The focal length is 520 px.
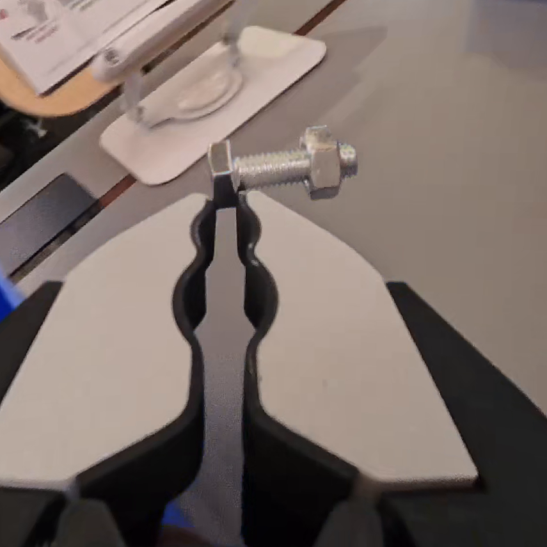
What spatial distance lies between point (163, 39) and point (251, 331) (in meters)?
0.225

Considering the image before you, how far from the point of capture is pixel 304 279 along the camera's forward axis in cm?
9.7

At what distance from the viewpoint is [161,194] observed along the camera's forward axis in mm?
454

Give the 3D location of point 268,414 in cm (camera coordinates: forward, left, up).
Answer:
(7.2, 0.1, -1.9)

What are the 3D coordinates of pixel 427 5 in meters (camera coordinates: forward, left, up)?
(0.488, -0.144, 0.256)

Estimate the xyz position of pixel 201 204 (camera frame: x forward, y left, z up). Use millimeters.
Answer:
(117, 17, 16)

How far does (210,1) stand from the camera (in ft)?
1.235

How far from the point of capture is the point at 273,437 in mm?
70

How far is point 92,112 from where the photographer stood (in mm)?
2301

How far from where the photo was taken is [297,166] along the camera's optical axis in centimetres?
13.1

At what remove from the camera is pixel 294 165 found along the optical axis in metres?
0.131

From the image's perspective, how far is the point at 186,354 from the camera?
0.080m

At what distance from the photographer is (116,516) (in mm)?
70
